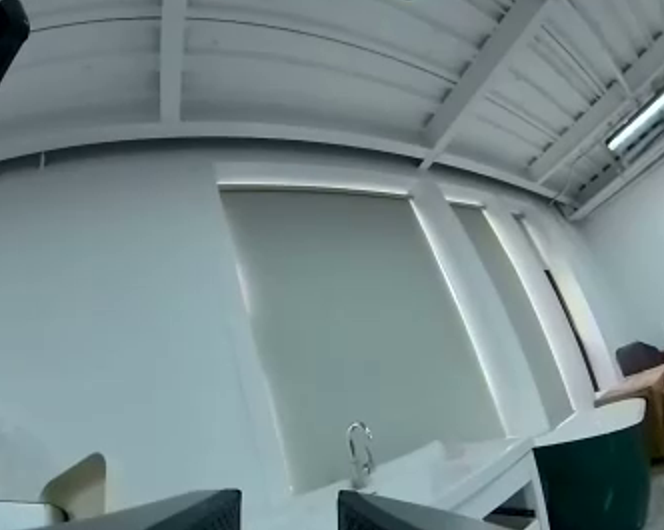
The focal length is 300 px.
Q: distance from camera to the spot near <417, 473>, in cm?
A: About 103.3 centimeters.
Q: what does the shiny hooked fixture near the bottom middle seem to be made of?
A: shiny metal, maybe chrome
Q: Where along the depth axis is the point at <71, 267>, counting from the camera, in cm?
A: The point at <71, 267> sits about 103.6 centimeters away.
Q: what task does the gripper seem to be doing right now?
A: no clear task, it isn't holding anything
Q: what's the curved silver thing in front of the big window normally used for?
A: it looks like a faucet, which is used for running water.
